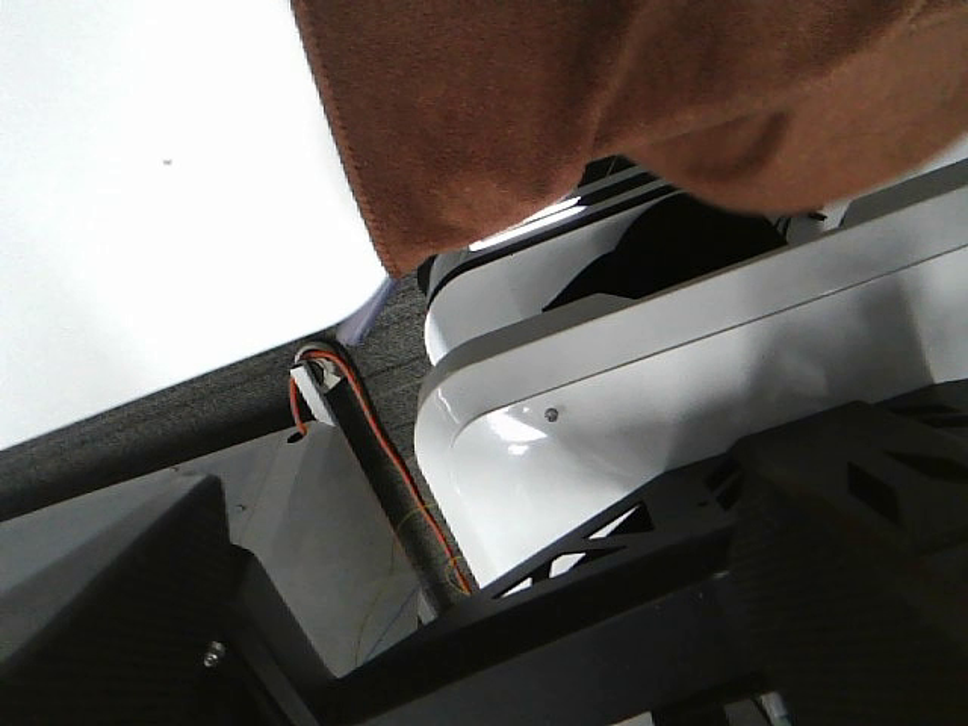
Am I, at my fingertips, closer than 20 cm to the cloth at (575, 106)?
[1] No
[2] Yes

2

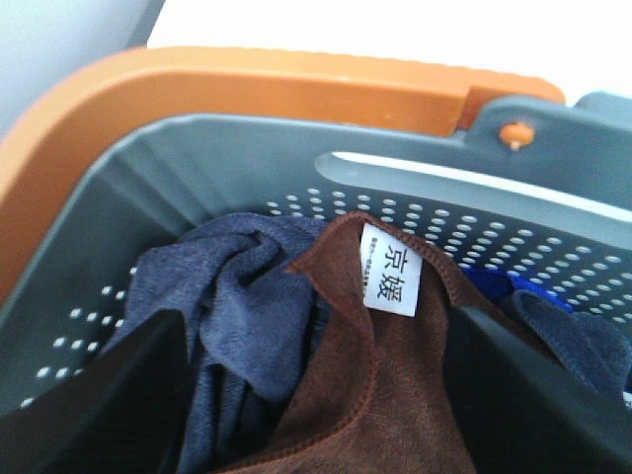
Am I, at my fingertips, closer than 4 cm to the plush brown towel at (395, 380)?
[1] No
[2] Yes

1

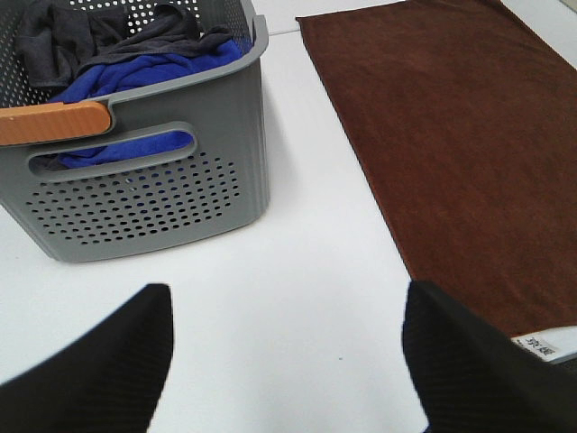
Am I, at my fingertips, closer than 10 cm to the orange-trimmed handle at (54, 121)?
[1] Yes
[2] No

2

